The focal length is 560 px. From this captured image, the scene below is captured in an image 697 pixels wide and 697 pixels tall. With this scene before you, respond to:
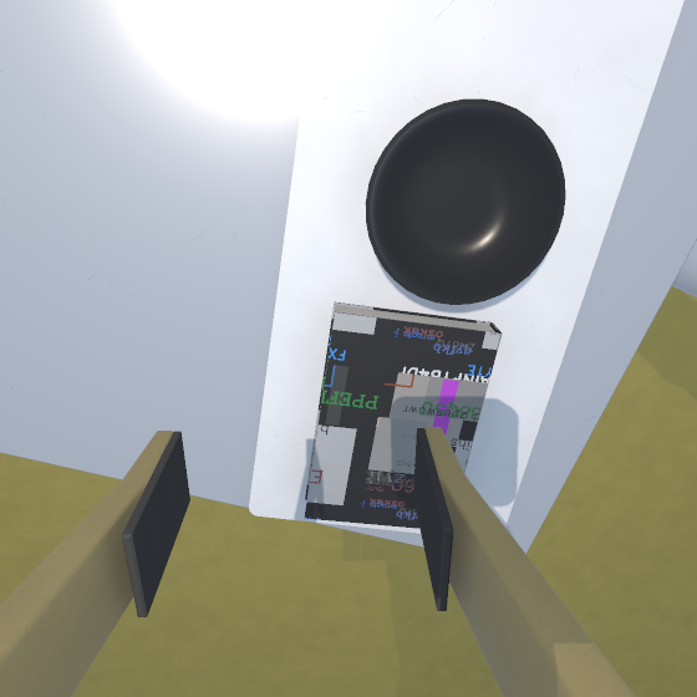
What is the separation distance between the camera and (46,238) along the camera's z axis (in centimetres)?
38.8

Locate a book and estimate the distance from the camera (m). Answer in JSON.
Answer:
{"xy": [387, 403], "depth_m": 0.421}

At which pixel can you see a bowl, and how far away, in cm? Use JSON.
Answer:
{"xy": [466, 202], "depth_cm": 38.8}

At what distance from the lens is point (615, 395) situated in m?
1.43

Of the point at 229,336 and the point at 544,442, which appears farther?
the point at 544,442

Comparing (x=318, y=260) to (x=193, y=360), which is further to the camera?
(x=193, y=360)

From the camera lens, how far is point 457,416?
42.8cm

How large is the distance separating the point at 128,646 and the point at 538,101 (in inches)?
72.11

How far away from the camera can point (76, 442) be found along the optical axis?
0.45m

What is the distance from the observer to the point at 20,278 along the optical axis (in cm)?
39.8

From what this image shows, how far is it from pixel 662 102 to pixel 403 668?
1807 mm

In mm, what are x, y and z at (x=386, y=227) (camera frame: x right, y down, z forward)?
(25, -81, 379)

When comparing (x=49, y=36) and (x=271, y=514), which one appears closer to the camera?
(x=49, y=36)

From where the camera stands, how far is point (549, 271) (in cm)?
41.4

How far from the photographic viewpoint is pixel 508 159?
37.3 cm

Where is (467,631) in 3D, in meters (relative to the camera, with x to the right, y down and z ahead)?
(0.361, 0.859, 1.712)

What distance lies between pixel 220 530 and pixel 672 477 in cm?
123.4

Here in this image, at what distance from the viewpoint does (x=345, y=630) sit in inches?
66.31

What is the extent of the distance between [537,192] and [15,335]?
382 millimetres
